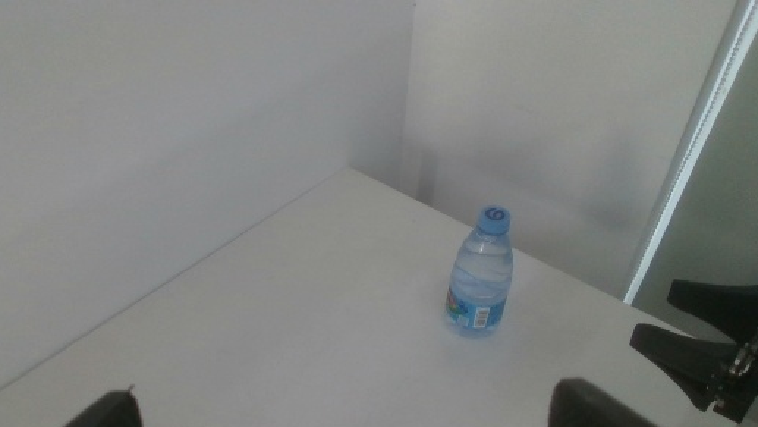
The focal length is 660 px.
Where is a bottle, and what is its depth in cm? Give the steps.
Position in the image: (478, 275)
Edges: (453, 263), (512, 273)
Size in the image = √((512 - 453)² + (273 - 263)²) = 60 px
Real size ≈ 6.0 cm
Depth = focal length · real size / size in the image = 660 · 6.0 / 60 = 66.0 cm
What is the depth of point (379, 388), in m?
0.71
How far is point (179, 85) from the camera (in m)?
0.69
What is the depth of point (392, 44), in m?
0.94
